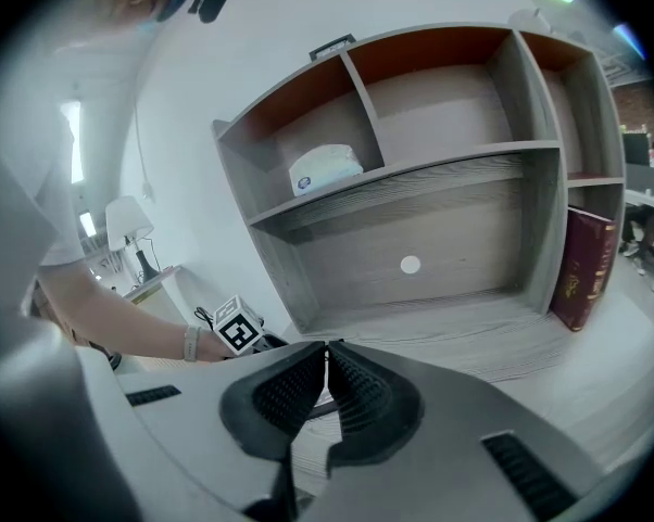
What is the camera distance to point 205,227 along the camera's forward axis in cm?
64.9

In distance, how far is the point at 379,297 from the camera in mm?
465

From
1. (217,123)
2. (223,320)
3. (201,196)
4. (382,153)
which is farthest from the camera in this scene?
(201,196)

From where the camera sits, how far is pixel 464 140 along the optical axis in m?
0.231

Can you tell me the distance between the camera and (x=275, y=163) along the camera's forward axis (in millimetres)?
400

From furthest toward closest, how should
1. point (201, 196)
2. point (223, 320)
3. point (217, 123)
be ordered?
point (201, 196), point (217, 123), point (223, 320)

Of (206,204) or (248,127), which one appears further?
(206,204)

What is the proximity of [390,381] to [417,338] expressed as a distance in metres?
0.336

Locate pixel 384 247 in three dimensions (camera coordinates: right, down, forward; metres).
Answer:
(0.144, -0.033, 0.401)

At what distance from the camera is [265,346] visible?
303 millimetres

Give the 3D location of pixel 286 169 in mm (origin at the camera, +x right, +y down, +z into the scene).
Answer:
(-109, -243, 398)

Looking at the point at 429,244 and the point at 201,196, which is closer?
the point at 429,244

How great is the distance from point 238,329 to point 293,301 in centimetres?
20.2

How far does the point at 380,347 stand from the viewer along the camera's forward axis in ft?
1.086

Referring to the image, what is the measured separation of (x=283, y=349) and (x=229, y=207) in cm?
61.5

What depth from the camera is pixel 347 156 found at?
260mm

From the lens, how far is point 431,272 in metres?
0.380

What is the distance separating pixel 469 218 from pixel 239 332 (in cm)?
52.6

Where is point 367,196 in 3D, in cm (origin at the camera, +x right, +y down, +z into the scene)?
(9.1, -14.4, 34.9)

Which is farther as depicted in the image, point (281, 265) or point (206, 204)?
point (206, 204)

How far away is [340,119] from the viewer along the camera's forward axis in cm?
30.2

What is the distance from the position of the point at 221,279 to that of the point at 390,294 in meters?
0.803

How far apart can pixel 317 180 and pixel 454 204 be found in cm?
29.8
